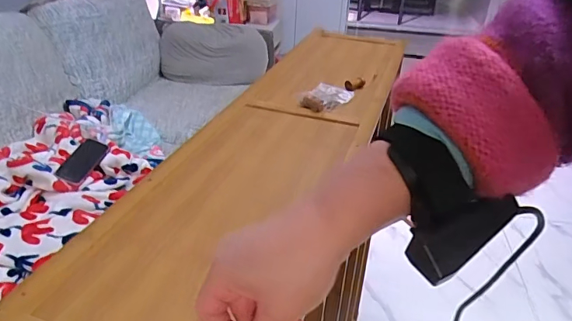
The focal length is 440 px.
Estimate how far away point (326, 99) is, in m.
0.707
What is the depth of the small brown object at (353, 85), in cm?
76.7
